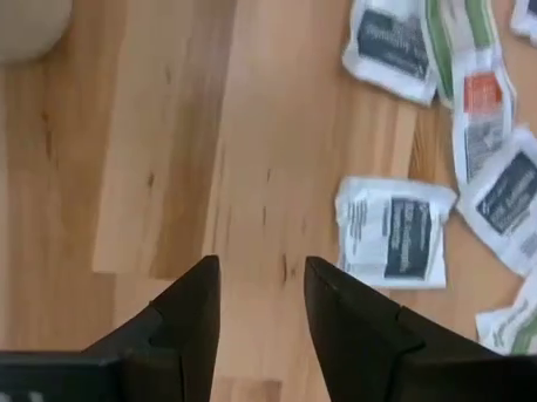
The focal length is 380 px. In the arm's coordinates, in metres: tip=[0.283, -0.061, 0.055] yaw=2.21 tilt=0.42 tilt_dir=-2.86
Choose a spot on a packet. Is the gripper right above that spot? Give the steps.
Packet: at (392, 211)
Where the gripper would land: (238, 264)
Gap right in the picture ≈ 0.069 m
Gap up in the picture ≈ 0.022 m
Picture right, in the arm's axes = (cos(yaw), sin(yaw)) = (cos(2.21), sin(2.21)) = (-0.597, 0.803)
Picture up, in the arm's axes = (-sin(yaw), cos(yaw)) = (-0.803, -0.597)
Move = gap right · picture right + gap up · picture up = 0.069 · (-0.597, 0.803) + 0.022 · (-0.803, -0.597) = (-0.059, 0.042) m
New position = tip + move = (0.283, -0.061) + (-0.059, 0.042) = (0.224, -0.019) m
Length of the move = √((-0.059)² + 0.042²) = 0.072 m
Lined up (within 0.02 m)? 0.072 ≥ 0.02, so no
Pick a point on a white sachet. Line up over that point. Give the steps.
White sachet: at (519, 203)
Where the gripper would land: (238, 264)
Gap right in the picture ≈ 0.133 m
Gap up in the picture ≈ 0.026 m
Picture right, in the arm's axes = (cos(yaw), sin(yaw)) = (cos(2.21), sin(2.21)) = (-0.597, 0.803)
Picture up, in the arm's axes = (-sin(yaw), cos(yaw)) = (-0.803, -0.597)
Move = gap right · picture right + gap up · picture up = 0.133 · (-0.597, 0.803) + 0.026 · (-0.803, -0.597) = (-0.100, 0.091) m
New position = tip + move = (0.283, -0.061) + (-0.100, 0.091) = (0.183, 0.030) m
Length of the move = √((-0.100)² + 0.091²) = 0.135 m
Lined up already (within 0.02 m)? 0.135 ≥ 0.02, so no
